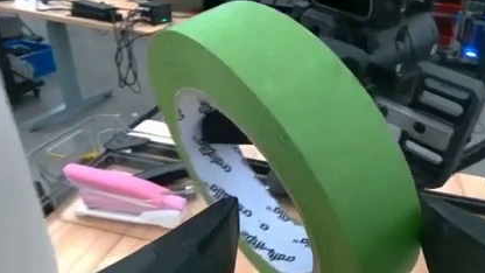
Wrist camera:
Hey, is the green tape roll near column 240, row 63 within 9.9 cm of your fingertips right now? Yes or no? yes
